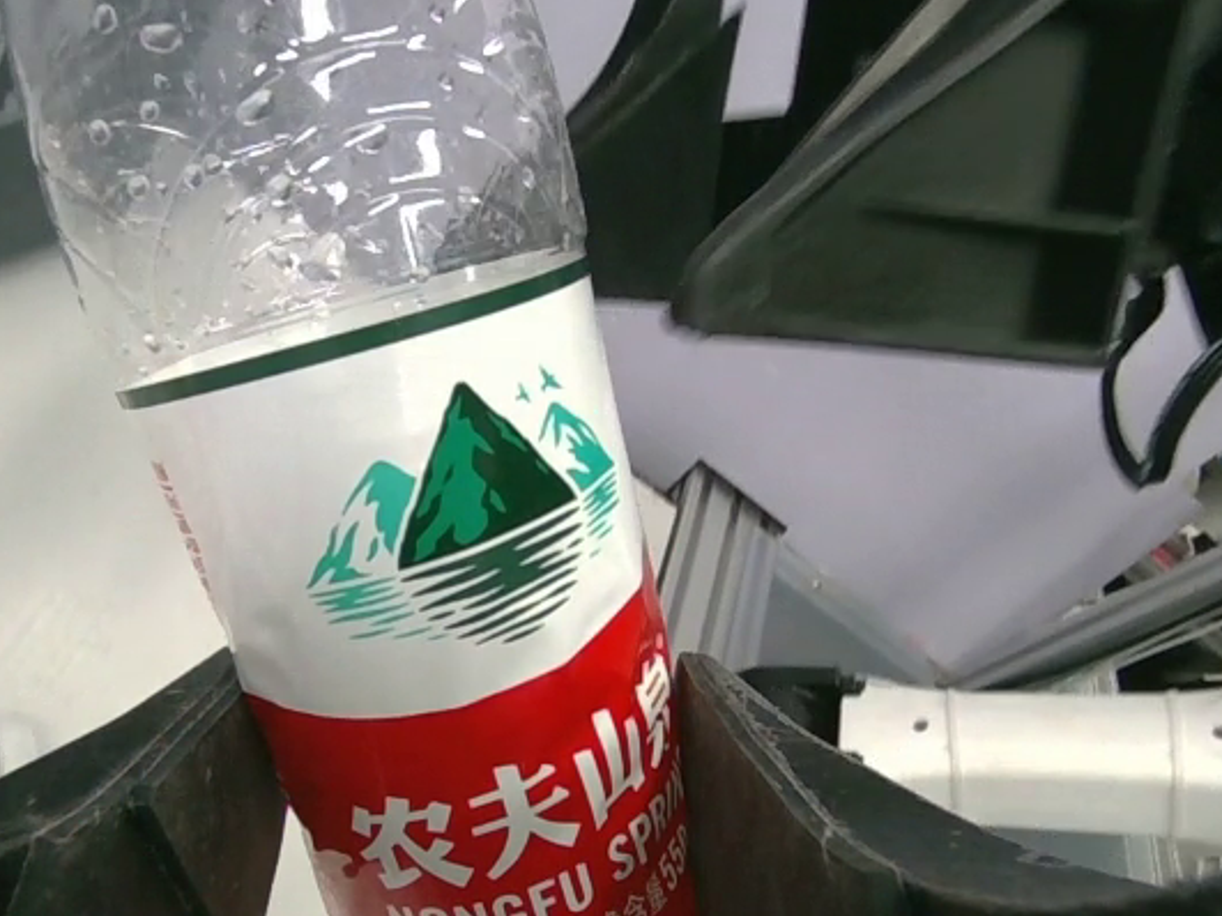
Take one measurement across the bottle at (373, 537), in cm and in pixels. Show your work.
Actual span ≈ 5.3 cm
Edge pixels: (200, 572), (634, 487)
Apparent span = sqrt((634 - 200)^2 + (572 - 487)^2) = 442 px
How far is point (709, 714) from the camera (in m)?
0.113
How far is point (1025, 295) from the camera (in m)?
0.172
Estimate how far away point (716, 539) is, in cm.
76.5
